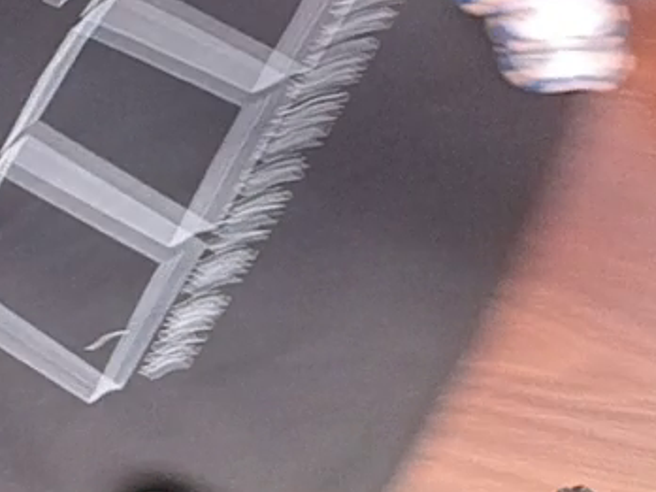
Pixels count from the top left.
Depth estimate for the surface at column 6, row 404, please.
about 25.4 cm

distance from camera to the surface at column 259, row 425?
about 26.0 cm

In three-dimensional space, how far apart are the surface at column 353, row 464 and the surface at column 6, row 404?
about 15.4 cm

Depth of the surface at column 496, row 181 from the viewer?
about 27.7 cm

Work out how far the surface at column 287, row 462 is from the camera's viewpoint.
about 25.9 cm

